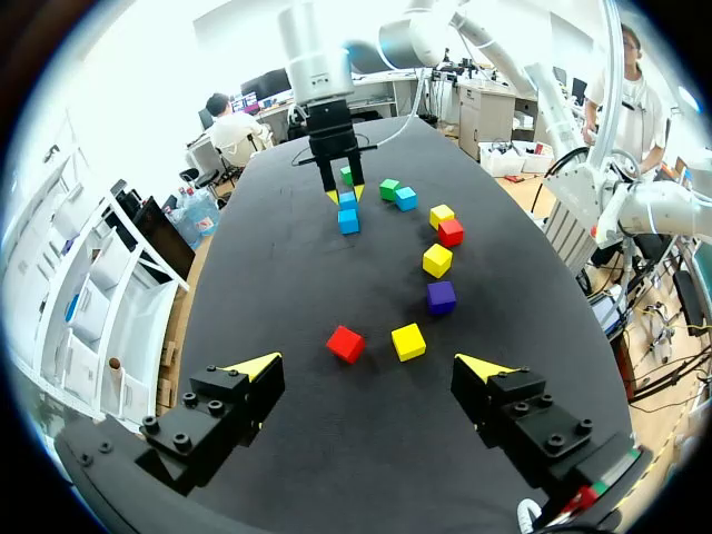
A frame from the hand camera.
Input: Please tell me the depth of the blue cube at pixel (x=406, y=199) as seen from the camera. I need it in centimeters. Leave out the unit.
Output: 40.1
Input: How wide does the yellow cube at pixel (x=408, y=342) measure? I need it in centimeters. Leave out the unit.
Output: 3.2
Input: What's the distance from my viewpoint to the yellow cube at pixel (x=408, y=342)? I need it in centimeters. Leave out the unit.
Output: 24.6
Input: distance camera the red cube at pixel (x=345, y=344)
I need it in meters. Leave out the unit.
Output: 0.254
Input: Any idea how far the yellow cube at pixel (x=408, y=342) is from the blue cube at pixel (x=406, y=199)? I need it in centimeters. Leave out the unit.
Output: 25.9
